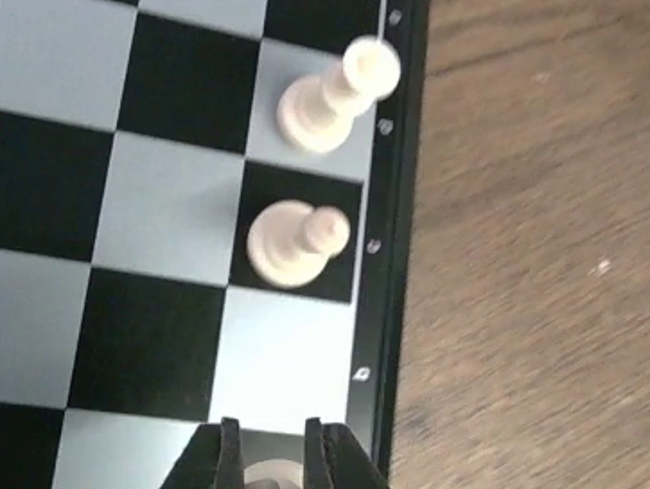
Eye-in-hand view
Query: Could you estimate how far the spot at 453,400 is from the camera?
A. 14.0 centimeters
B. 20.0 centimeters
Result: B
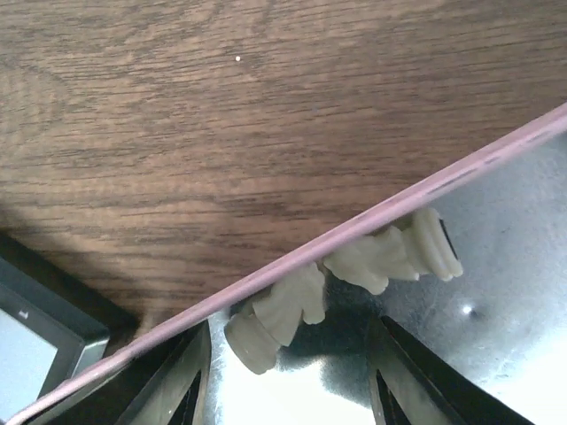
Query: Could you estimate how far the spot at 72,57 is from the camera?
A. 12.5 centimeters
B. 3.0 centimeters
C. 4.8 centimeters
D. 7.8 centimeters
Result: A
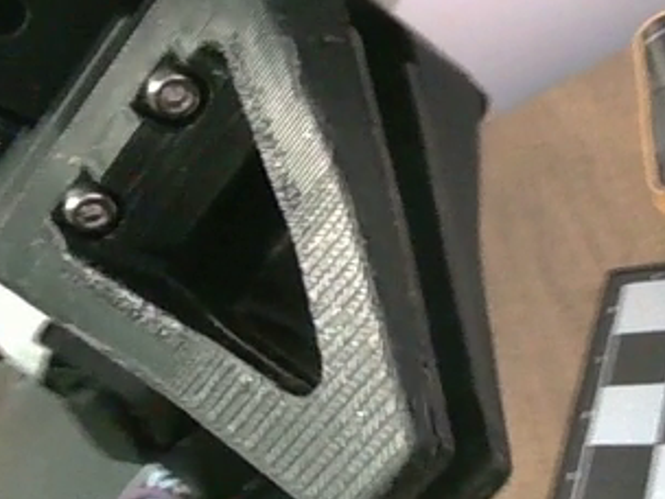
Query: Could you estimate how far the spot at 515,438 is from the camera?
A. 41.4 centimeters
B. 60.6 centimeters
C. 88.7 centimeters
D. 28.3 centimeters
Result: A
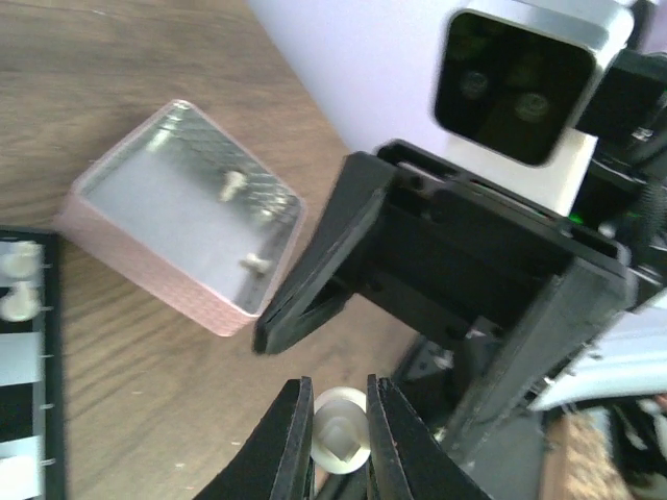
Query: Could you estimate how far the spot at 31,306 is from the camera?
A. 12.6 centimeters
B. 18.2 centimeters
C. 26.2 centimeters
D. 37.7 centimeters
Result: C
